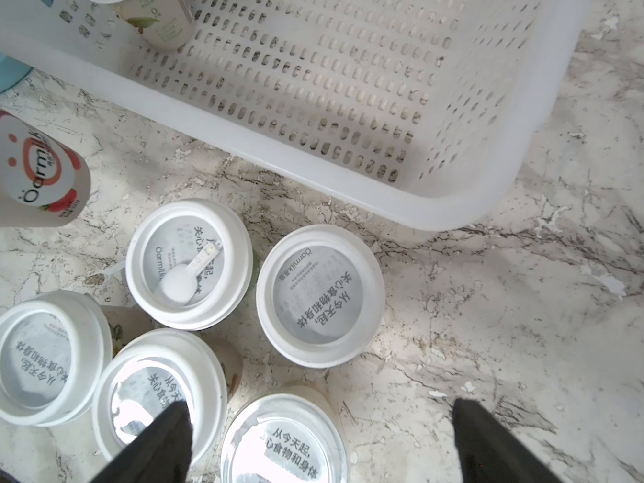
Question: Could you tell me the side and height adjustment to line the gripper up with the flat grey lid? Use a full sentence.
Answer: The alignment correction needed for the flat grey lid in the gripper's frame is 1.7 cm left and 9.1 cm down.

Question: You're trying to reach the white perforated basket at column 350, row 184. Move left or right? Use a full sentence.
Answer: Aligning the TCP with the white perforated basket requires a shift to the right.

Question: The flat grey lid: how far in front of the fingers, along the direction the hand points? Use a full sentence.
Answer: The remaining forward travel before the fingers are even with the flat grey lid is 4.3 cm.

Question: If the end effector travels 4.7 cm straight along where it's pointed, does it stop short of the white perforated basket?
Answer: yes

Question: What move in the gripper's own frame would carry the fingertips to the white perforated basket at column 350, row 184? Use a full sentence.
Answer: Move the gripper 1.5 cm right, 4.3 cm up and 8.0 cm forward.

